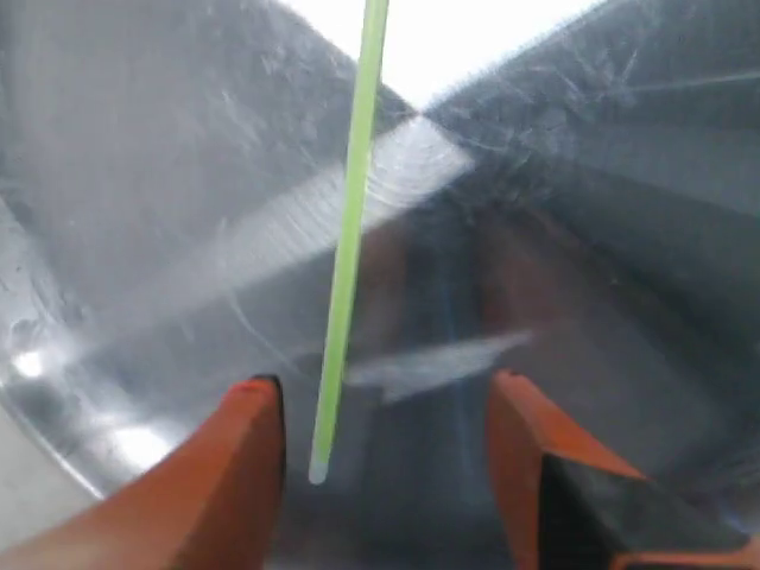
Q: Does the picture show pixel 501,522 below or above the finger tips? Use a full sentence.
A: Pixel 501,522 appears below the finger tips in the picture.
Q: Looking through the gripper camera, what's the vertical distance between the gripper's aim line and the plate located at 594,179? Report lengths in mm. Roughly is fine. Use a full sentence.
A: In the tool frame, the plate located at 594,179's up/down displacement from the approach line is 41 mm up.
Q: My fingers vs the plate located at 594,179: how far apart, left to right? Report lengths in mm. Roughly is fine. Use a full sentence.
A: Compared with the fingertips, the plate located at 594,179 sits off to the side by 48 mm to the right.
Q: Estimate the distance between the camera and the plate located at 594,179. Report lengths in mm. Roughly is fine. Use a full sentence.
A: The plate located at 594,179 lies at roughly 134 mm from the camera.
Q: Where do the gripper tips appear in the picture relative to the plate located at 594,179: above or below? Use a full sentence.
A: The gripper tips appear below the plate located at 594,179 in the picture.
